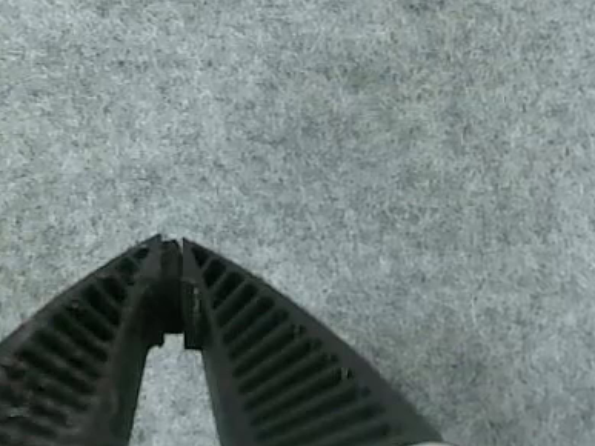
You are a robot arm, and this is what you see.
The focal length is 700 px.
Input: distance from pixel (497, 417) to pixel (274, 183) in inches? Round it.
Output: 4 in
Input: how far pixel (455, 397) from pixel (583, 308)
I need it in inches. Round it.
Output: 2 in
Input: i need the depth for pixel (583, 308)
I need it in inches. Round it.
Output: 9 in
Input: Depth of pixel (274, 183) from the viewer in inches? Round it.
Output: 8 in
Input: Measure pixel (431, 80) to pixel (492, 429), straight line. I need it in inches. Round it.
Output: 4 in
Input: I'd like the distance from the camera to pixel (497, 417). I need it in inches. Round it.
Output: 8 in
